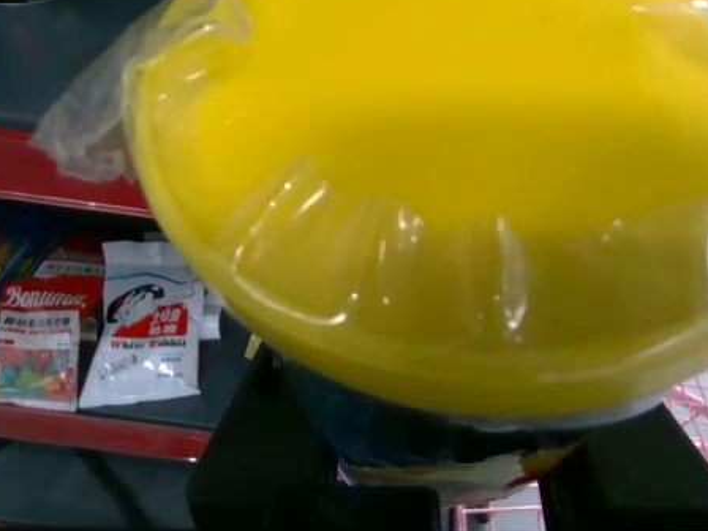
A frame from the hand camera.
Question: Is the spot at pixel column 26, row 166 in excess of 0.2 metres from the lens?
Answer: Yes

Question: Is the spot at pixel column 101, row 362 in excess of 0.4 metres from the lens?
Answer: Yes

Question: Is the spot at pixel column 182, row 353 in excess of 0.41 metres from the lens?
Answer: Yes

Question: Is the spot at pixel column 82, row 263 in excess of 0.5 metres from the lens?
Answer: Yes

Question: Is the spot at pixel column 196, row 293 in excess of 0.5 metres from the lens?
Answer: Yes

